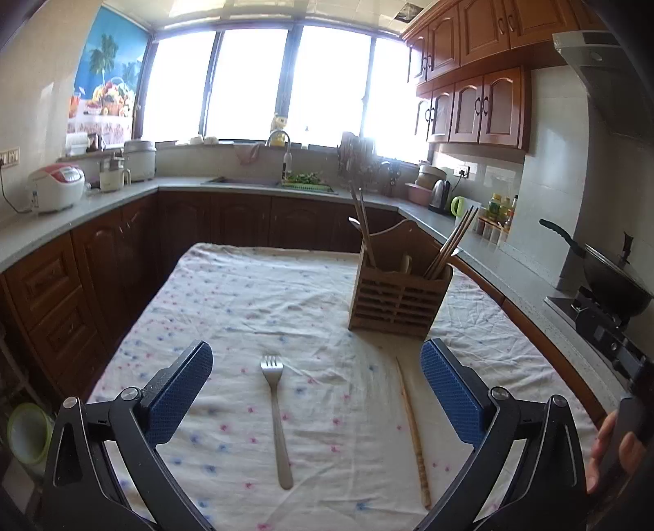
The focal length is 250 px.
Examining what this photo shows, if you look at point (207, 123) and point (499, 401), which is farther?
point (207, 123)

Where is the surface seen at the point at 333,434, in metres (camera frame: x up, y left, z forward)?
(-0.181, -0.021, 0.231)

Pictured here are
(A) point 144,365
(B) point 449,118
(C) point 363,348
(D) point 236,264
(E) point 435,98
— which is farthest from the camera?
(E) point 435,98

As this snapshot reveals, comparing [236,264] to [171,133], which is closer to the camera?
[236,264]

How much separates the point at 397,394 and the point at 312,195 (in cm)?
117.6

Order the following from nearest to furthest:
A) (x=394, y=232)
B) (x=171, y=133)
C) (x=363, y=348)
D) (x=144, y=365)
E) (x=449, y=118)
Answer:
(x=144, y=365) → (x=363, y=348) → (x=394, y=232) → (x=449, y=118) → (x=171, y=133)

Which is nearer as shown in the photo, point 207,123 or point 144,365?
point 144,365

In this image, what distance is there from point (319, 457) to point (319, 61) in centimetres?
233.8

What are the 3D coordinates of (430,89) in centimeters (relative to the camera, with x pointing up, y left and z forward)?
(127.2, -82.3, 132.4)

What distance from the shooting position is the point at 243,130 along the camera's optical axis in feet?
5.882

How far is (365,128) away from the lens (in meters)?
1.833

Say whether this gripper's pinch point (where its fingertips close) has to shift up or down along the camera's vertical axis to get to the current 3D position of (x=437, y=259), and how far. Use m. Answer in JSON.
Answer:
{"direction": "up", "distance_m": 0.050}

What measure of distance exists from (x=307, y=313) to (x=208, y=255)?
305mm

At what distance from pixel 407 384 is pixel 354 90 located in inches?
84.48

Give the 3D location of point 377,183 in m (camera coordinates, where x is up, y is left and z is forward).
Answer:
(0.603, -0.445, 1.693)

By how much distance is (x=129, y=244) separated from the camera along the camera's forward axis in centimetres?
103.8

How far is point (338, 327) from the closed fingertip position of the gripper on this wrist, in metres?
0.292

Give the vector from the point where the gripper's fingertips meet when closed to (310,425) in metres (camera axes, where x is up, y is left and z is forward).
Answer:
(-0.138, 0.004, 0.110)

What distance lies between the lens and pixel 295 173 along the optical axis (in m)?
1.750

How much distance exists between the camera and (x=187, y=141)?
1.658 metres

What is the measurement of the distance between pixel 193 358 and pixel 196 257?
54.4 centimetres

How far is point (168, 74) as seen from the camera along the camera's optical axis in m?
1.449

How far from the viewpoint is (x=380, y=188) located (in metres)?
1.711

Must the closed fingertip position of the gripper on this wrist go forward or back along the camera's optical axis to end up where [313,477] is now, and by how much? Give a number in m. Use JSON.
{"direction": "forward", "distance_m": 0.052}

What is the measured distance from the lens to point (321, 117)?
177.5cm

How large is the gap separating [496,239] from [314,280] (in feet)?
3.137

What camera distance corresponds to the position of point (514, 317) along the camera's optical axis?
19.54 inches
